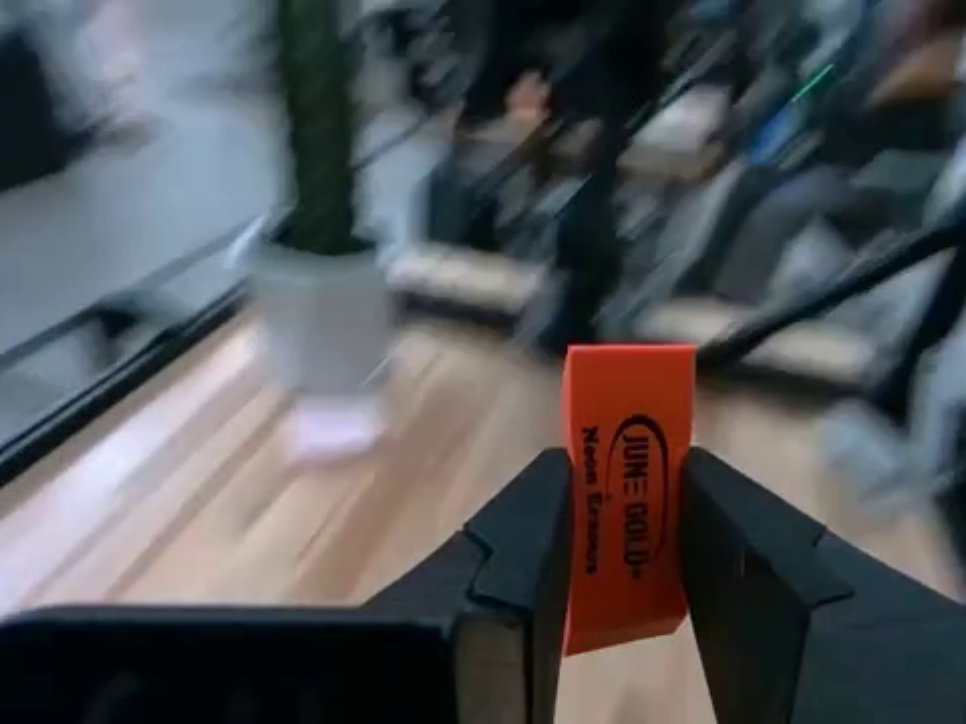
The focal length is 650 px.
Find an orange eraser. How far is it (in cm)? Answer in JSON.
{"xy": [628, 383], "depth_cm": 9.8}
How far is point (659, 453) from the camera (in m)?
0.099
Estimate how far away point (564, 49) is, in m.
0.350
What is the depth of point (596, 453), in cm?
9.7
